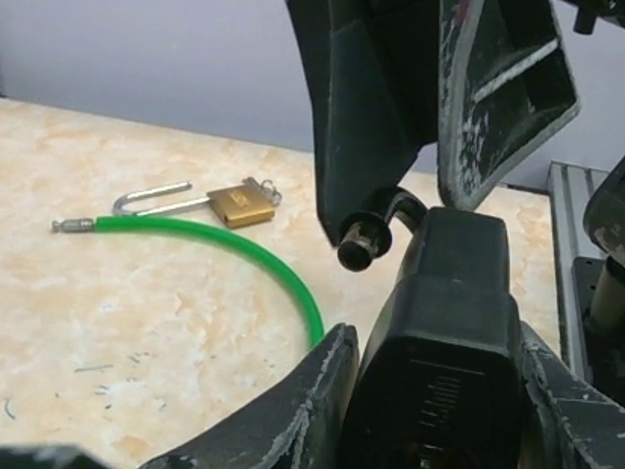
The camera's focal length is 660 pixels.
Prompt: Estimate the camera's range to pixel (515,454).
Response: 94 mm.

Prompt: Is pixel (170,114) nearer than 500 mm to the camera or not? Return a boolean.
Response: False

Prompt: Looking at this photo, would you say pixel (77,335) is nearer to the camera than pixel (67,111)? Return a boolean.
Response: True

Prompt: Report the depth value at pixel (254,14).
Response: 771 mm.

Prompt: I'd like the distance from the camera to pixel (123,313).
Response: 527 mm.

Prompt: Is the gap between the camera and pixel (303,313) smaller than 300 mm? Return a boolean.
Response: False

